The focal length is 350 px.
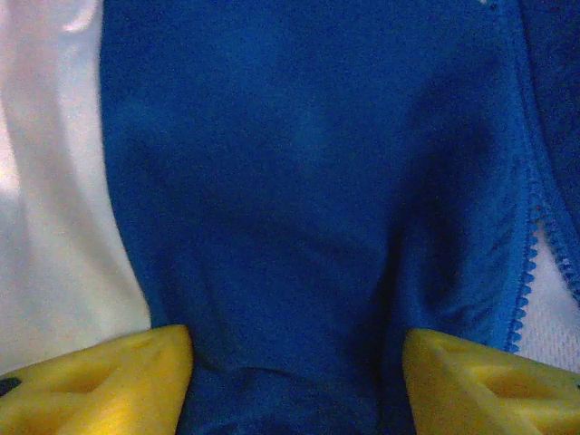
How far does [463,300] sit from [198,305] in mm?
73

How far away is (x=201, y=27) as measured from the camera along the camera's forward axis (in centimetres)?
8.3

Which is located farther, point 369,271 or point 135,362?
point 369,271

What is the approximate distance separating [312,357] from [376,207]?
0.144 feet

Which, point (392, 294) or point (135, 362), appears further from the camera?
point (392, 294)

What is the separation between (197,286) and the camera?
8.8 centimetres

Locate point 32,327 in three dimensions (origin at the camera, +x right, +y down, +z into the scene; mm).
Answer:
(-59, 25, 79)

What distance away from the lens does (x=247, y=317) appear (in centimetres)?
8.7

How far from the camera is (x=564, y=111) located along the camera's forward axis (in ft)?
0.346

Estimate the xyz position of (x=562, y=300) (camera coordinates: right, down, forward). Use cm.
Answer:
(9.0, 2.8, 11.5)

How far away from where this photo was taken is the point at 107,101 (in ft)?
0.259

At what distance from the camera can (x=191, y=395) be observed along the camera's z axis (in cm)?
9.0

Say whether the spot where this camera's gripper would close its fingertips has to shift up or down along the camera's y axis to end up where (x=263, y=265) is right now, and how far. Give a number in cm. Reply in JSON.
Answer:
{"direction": "up", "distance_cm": 2.2}

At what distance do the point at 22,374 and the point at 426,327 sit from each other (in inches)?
3.69

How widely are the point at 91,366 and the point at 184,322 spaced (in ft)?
0.072

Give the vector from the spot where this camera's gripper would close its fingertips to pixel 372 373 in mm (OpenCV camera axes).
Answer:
(22, 10, 5)

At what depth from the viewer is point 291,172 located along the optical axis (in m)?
0.089

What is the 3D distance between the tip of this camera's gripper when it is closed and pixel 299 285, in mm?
16

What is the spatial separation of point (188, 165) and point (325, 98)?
0.127 feet

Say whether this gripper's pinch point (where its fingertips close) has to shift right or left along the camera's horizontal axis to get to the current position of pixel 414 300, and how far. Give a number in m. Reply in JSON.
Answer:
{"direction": "right", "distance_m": 0.033}

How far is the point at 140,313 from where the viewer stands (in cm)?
8.6

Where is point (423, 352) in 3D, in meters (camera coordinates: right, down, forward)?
(0.030, 0.031, 0.080)

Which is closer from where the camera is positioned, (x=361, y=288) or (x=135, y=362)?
(x=135, y=362)

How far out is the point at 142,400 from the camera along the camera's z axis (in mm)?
68
